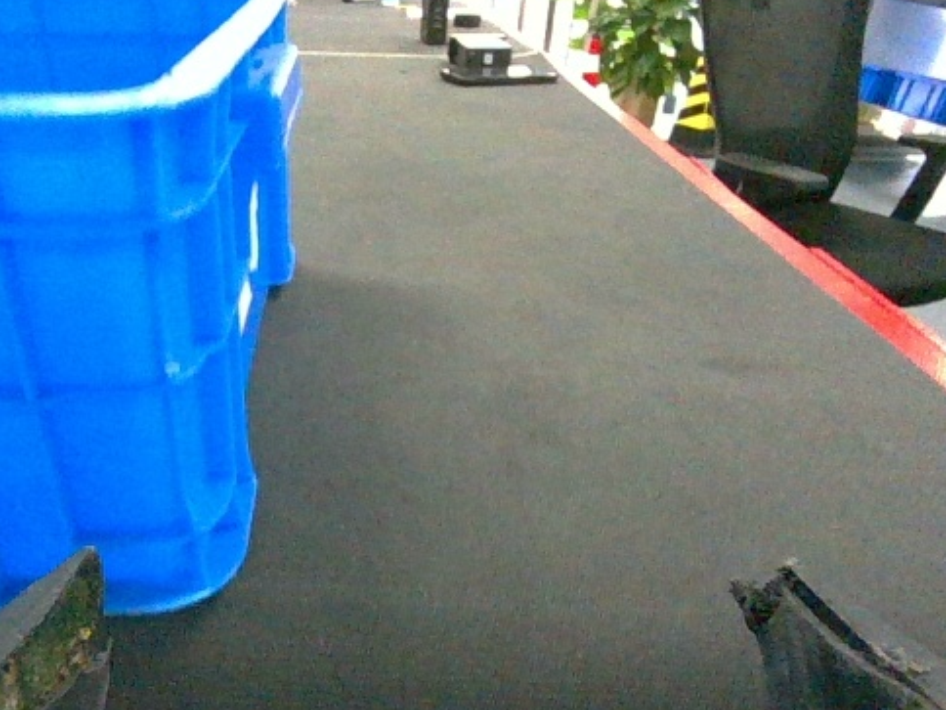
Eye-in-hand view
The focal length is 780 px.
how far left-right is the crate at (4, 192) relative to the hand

left: 0.093 m

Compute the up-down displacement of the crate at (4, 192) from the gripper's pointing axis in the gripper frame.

up: 0.020 m

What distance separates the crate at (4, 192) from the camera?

0.181 m

